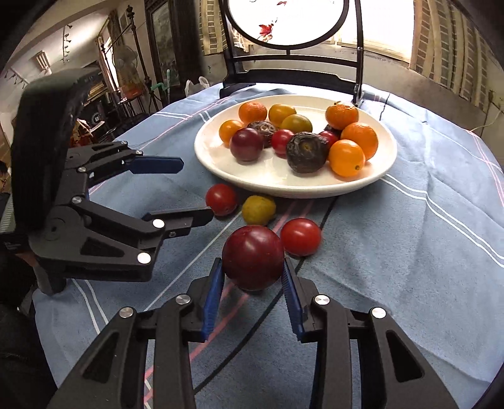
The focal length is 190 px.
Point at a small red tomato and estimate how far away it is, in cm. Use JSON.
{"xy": [301, 237], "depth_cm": 13.2}
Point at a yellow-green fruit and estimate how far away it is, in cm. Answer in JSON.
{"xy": [259, 210], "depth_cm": 15.5}
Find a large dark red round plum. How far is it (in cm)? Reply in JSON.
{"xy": [253, 257], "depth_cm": 10.4}
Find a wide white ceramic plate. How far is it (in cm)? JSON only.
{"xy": [386, 164], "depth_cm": 15.5}
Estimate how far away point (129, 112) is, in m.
2.602
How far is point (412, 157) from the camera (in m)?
0.208
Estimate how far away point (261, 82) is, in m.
0.425
